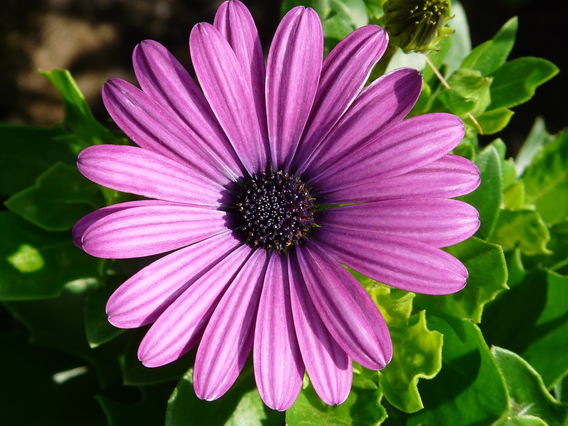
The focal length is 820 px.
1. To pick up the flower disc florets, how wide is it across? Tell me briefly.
Best guess: 1.3 centimeters.
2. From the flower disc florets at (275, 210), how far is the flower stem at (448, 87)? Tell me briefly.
3.6 centimeters or so.
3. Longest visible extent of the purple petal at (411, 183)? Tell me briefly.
My estimate is 2.4 centimeters.
